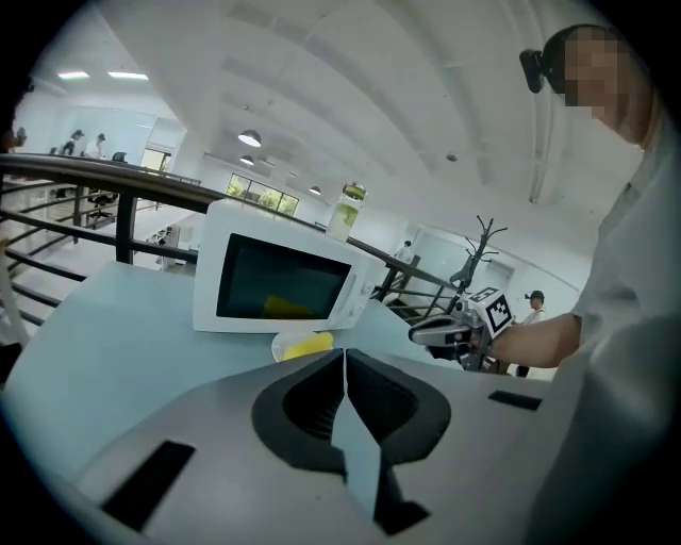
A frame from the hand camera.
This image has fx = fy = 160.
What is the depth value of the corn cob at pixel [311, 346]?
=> around 35.2 cm
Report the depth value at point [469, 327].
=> around 21.5 cm
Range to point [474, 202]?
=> around 322.3 cm
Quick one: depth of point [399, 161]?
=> around 381.8 cm
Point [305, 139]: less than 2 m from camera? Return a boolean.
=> false
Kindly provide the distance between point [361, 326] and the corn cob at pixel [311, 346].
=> around 28.5 cm
